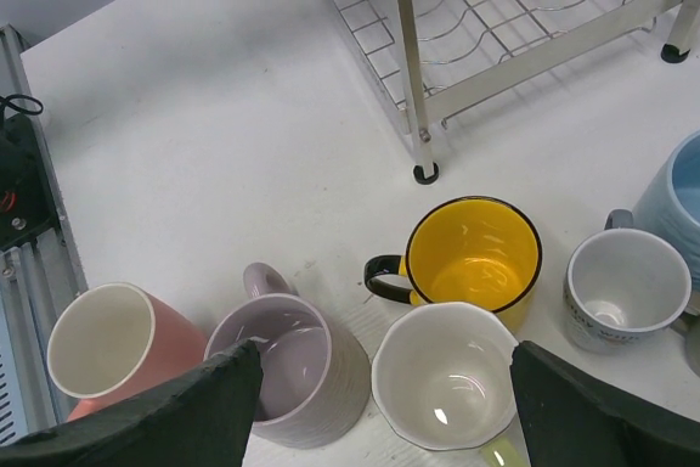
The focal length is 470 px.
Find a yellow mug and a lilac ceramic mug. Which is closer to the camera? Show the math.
Yellow mug: at (474, 252), depth ~ 38.1 cm
Lilac ceramic mug: at (289, 420), depth ~ 29.1 cm
Compare the depths: 29.1 < 38.1
Closer: lilac ceramic mug
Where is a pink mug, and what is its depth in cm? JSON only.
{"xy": [119, 343], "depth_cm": 36.9}
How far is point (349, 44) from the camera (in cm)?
53.3
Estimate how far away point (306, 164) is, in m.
0.475
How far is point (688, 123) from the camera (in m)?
0.412
